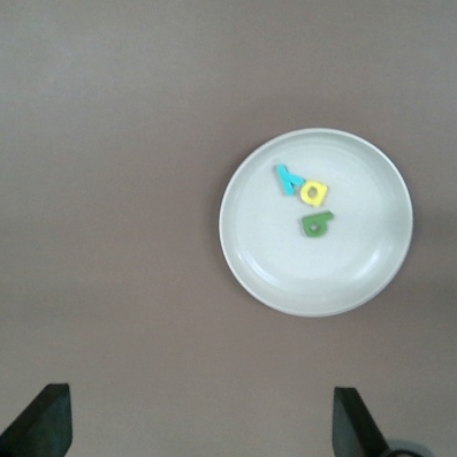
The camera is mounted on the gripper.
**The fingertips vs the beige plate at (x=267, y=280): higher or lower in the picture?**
Lower.

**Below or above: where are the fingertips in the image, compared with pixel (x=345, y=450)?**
Above.

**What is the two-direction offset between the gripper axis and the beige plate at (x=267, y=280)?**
49 mm right / 29 mm down.

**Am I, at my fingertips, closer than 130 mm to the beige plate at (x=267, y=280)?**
Nope.

